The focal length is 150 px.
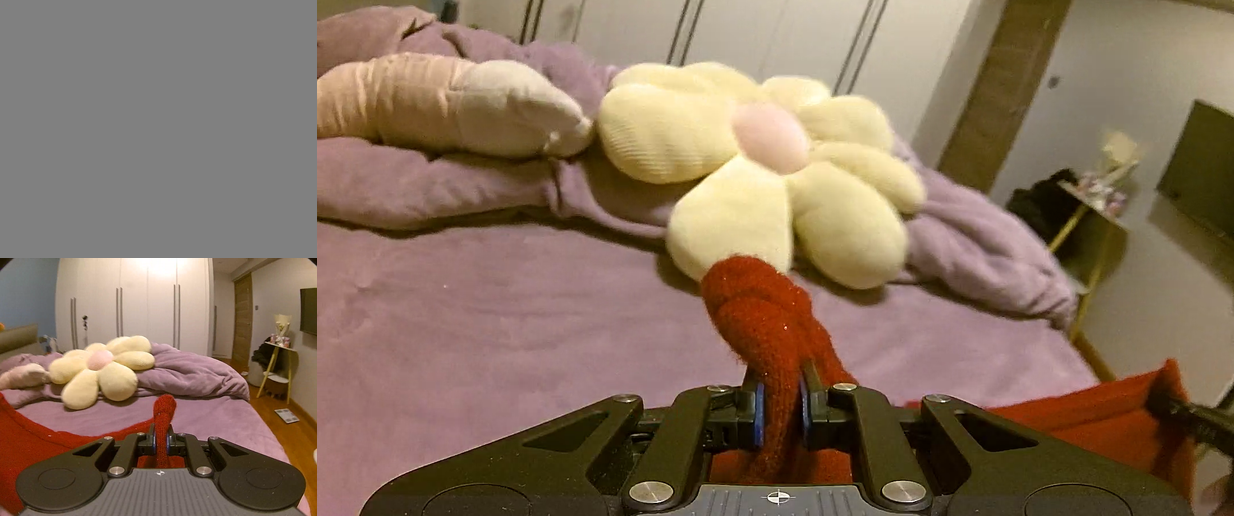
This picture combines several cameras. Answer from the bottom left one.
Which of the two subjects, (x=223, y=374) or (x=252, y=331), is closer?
(x=223, y=374)

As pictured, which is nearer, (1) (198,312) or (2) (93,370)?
(2) (93,370)

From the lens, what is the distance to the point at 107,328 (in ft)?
6.38

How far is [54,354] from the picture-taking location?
74.1 cm

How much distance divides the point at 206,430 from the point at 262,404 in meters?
1.50

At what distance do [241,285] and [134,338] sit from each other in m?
3.37

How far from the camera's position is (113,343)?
78.1 centimetres

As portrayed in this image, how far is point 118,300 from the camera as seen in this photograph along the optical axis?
1.76 m

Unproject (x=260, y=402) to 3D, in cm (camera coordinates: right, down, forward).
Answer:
(122.3, 11.5, 151.6)

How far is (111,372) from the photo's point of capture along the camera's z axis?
0.57 meters

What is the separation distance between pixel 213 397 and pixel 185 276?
6.169 feet

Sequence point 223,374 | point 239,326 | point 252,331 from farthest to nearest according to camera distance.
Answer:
point 239,326, point 252,331, point 223,374

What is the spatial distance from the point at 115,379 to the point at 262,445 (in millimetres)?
546

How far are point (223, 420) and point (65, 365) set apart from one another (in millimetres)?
702

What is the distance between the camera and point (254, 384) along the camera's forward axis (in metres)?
1.90

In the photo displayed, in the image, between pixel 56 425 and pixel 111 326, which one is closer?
pixel 56 425

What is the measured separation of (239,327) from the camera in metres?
2.93

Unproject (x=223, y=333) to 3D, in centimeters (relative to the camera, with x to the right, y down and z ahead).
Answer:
(156.4, -146.7, 326.7)

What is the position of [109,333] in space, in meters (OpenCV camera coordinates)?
(-0.771, -0.875, 1.978)

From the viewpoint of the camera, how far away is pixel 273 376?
149.9 cm

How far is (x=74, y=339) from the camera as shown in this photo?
2.03m

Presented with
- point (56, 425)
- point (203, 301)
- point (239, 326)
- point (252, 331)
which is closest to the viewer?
point (56, 425)

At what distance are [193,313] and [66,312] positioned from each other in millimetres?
2037
